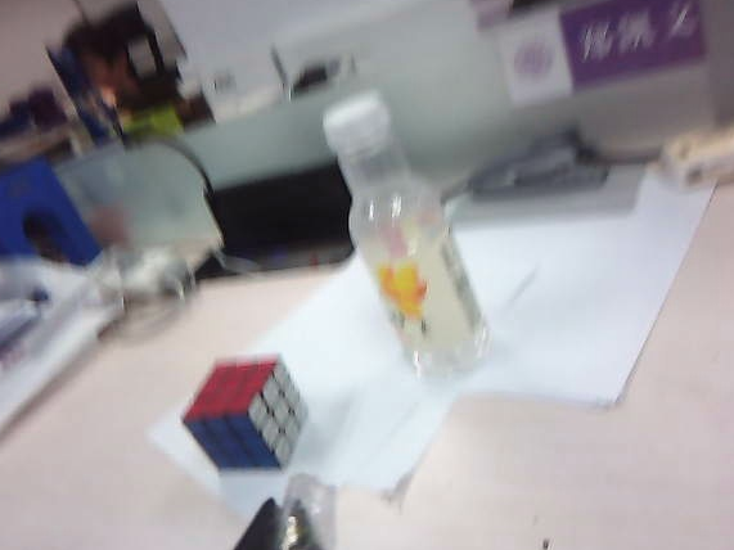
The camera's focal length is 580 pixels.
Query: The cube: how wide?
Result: approx. 3.5 inches
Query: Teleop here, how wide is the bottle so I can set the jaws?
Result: approx. 2.4 inches
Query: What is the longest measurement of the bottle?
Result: approx. 7.8 inches
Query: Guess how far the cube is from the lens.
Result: approx. 15.1 inches
